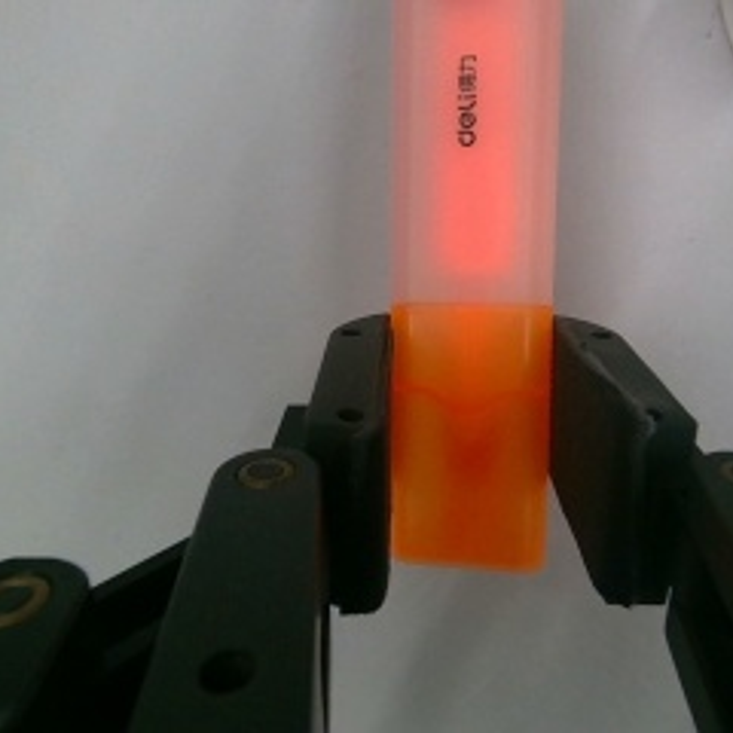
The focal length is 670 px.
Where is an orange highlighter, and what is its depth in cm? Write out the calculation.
Location: (474, 47)
Edges: (395, 284), (551, 285)
Span in the image = √((551 - 395)² + (285 - 284)²) = 156 px
Real span ≈ 2.2 cm
Distance = focal length × real span / span in the image = 670 × 2.2 / 156 = 9.4 cm
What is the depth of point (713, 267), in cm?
12.4
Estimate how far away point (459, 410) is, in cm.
9.6
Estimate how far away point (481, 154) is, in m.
0.090
